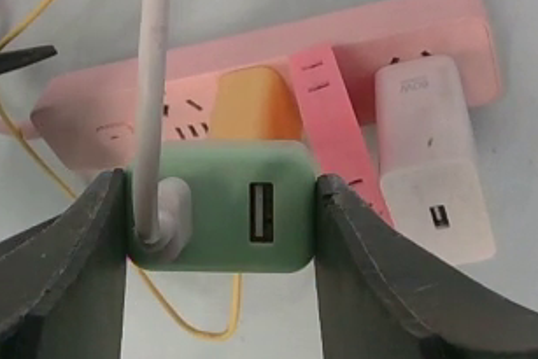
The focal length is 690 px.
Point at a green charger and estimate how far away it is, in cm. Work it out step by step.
Location: (251, 186)
Edges: (222, 140), (222, 272)
Span in the image = 272 − 140 = 132 px
True span ≈ 2.7 cm
Distance = focal length × true span ÷ span in the image = 690 × 2.7 ÷ 132 = 14.1 cm
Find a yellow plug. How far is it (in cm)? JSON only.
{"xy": [254, 107], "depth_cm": 25.6}
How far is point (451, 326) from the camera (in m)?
0.068
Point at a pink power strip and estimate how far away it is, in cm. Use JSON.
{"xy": [84, 114], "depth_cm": 30.7}
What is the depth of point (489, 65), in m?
0.252
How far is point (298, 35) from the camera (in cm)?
27.6
